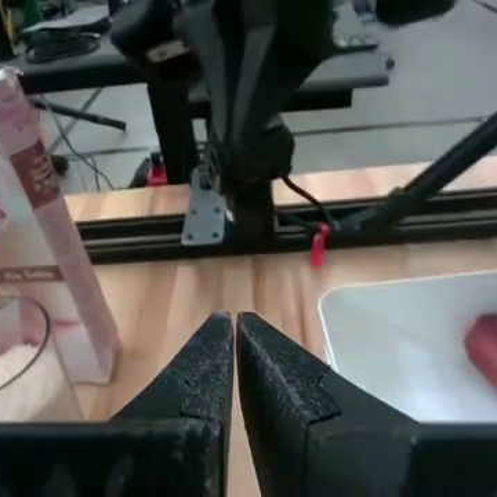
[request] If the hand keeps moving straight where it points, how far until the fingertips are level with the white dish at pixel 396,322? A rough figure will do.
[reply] roughly 23 cm
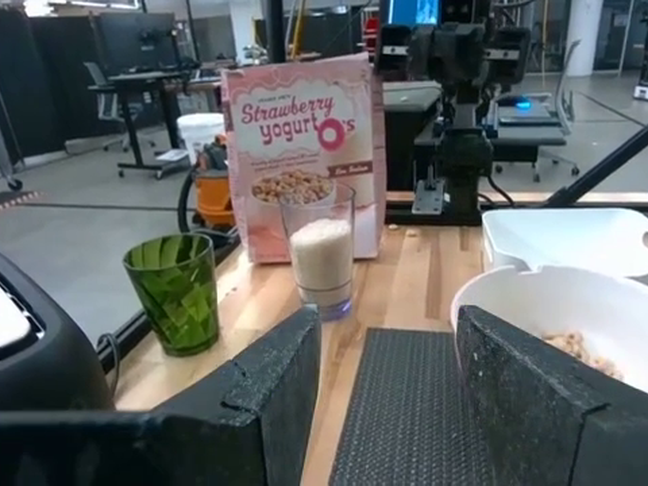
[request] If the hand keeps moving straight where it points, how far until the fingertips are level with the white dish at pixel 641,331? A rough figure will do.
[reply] roughly 22 cm
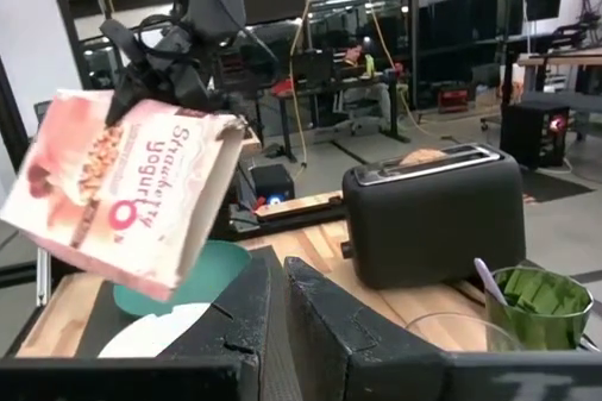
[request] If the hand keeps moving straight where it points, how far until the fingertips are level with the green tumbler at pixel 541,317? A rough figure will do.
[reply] roughly 21 cm
